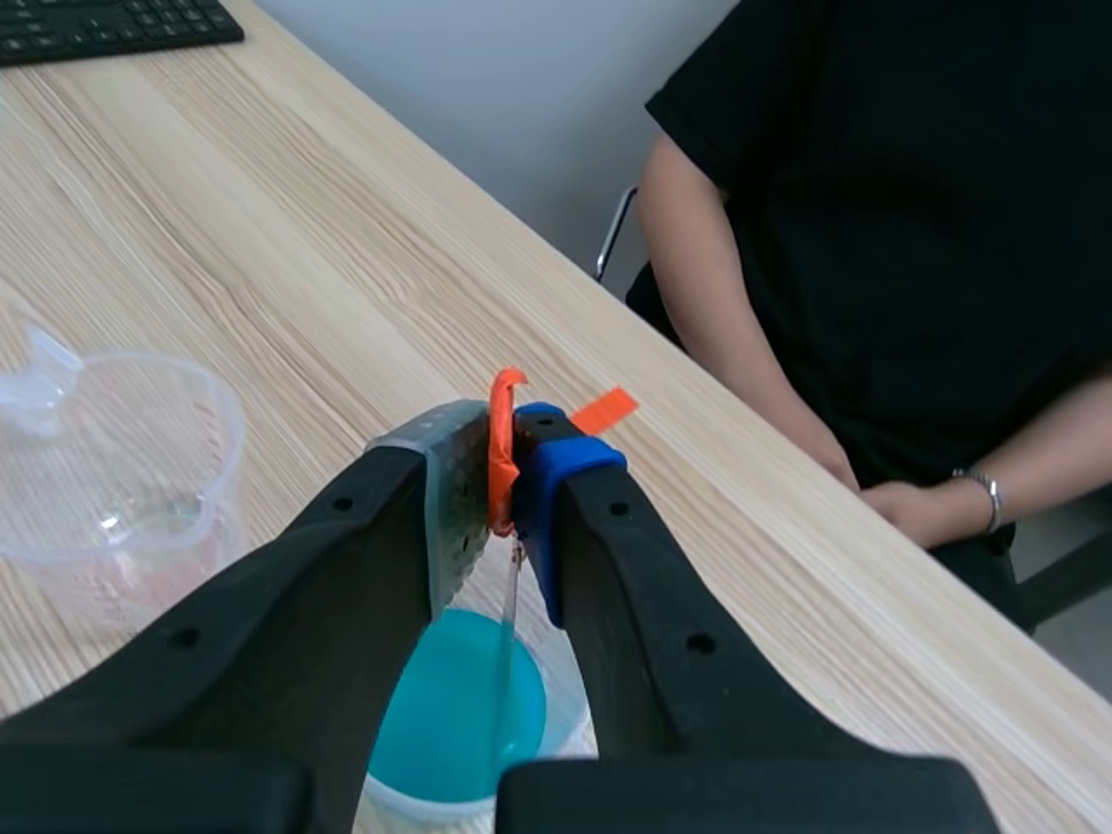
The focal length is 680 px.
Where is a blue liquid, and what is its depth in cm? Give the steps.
Pixel: (435, 754)
Edges: (432, 799), (500, 641)
Size in the image = √((500 − 432)² + (799 − 641)²) = 172 px
Physical size ≈ 6.4 cm
Distance = focal length × physical size / size in the image = 680 × 6.4 / 172 = 25.3 cm
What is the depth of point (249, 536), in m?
0.323
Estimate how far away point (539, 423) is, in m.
0.119
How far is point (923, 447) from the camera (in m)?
0.601
